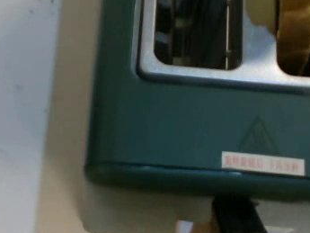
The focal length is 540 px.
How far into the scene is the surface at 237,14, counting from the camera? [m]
Around 0.225 metres.
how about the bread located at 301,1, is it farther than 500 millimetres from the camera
No.
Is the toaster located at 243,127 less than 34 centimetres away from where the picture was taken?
Yes.
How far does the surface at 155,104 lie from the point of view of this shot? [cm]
Around 20.4 centimetres.
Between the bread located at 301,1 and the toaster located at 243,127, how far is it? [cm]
Around 5.0 centimetres.
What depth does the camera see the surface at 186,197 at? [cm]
Around 20.6 centimetres.
